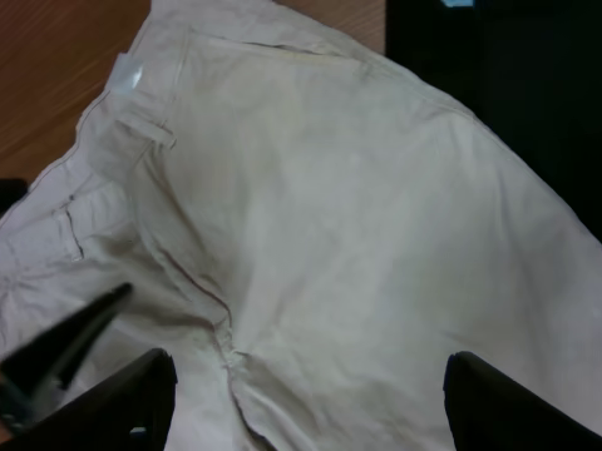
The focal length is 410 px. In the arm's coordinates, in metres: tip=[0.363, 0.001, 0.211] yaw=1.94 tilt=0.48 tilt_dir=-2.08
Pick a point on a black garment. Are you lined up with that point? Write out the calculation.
Black garment: at (581, 74)
Spot straight below the gripper: (403, 252)
Gap right in the picture ≈ 0.104 m
Gap up in the picture ≈ 0.114 m
Picture right, in the arm's axes = (cos(yaw), sin(yaw)) = (cos(1.94), sin(1.94)) = (-0.361, 0.933)
Picture up, in the arm's axes = (-sin(yaw), cos(yaw)) = (-0.933, -0.361)
Move = gap right × picture right + gap up × picture up = 0.104 × (-0.361, 0.933) + 0.114 × (-0.933, -0.361) = (-0.144, 0.056) m
Goal = tip + move = (0.363, 0.001) + (-0.144, 0.056) = (0.219, 0.057) m
Length of the move = √((-0.144)² + 0.056²) = 0.155 m
Lined up (within 0.02 m)? 0.155 ≥ 0.02, so no
